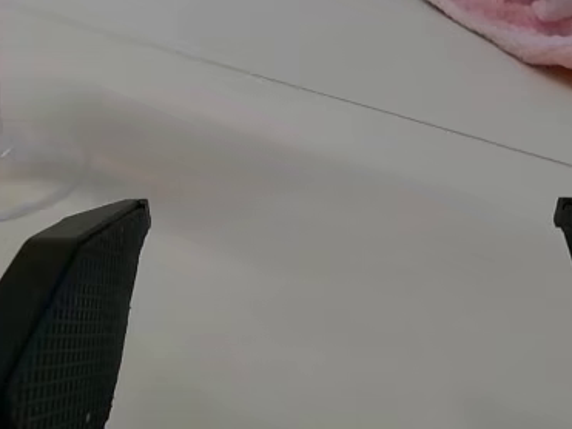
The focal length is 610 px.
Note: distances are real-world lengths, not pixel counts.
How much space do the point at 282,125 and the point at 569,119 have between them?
0.514ft

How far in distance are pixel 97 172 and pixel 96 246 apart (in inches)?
6.26

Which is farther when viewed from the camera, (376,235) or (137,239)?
(376,235)

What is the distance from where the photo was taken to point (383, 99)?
31.1 cm

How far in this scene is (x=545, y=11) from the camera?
16.19 inches

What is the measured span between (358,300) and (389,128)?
120mm

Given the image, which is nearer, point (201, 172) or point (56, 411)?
point (56, 411)

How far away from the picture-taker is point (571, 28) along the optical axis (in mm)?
408

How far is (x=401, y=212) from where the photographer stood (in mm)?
227

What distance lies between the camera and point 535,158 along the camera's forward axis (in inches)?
10.82

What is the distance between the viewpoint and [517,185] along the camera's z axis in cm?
25.2

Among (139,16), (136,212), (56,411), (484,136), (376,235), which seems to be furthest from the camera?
(139,16)

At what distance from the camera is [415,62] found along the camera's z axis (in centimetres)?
36.3

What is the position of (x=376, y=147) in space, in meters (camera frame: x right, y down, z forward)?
(0.041, -0.030, 0.267)

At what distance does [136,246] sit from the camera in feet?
0.324

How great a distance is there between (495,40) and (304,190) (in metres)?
0.243

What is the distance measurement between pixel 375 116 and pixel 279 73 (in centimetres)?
6.4

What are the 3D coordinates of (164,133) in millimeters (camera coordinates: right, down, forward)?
(-51, -34, 258)

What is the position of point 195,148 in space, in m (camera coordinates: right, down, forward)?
(-0.037, -0.027, 0.251)

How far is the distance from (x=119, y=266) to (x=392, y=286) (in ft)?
0.390

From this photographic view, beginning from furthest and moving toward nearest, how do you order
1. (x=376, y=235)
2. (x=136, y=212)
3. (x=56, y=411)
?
(x=376, y=235) → (x=136, y=212) → (x=56, y=411)

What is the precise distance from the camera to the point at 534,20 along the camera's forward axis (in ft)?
1.383
